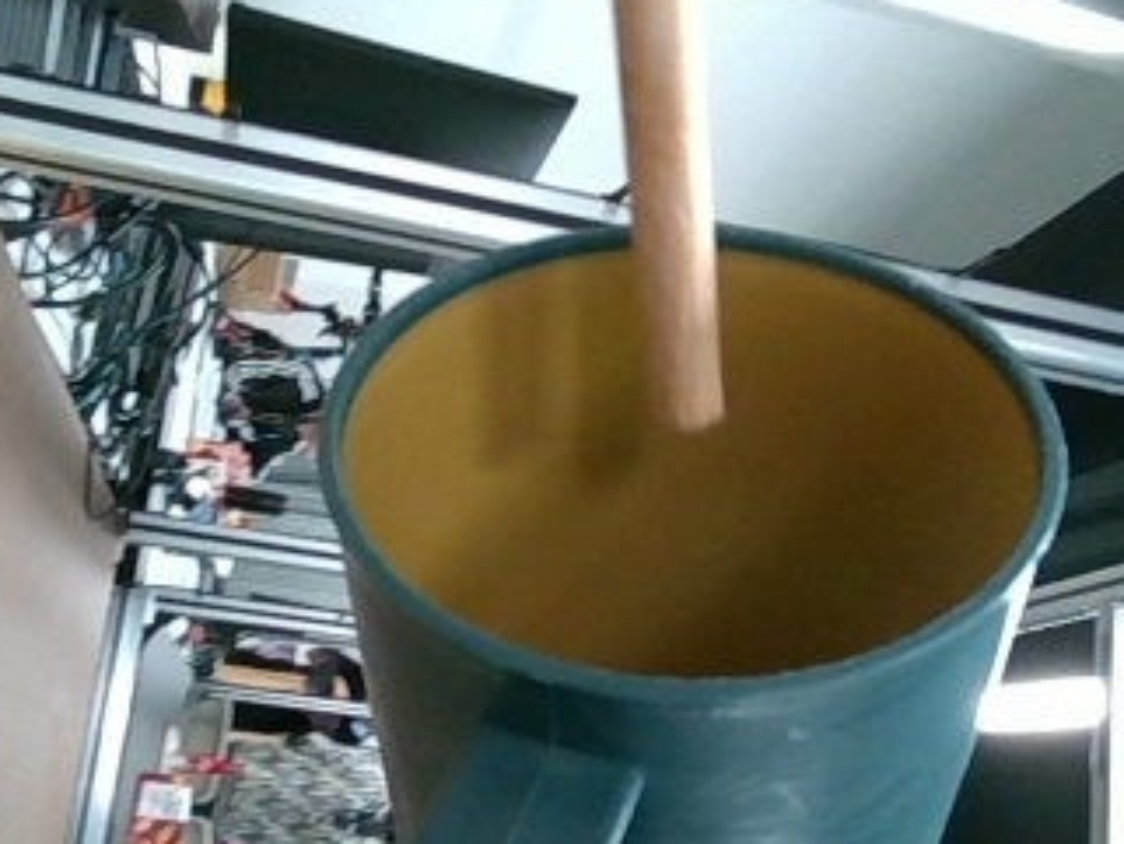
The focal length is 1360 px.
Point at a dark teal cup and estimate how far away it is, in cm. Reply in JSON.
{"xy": [684, 835], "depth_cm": 13.0}
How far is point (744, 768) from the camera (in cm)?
12.4
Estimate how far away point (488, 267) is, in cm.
16.4
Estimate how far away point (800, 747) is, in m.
0.123
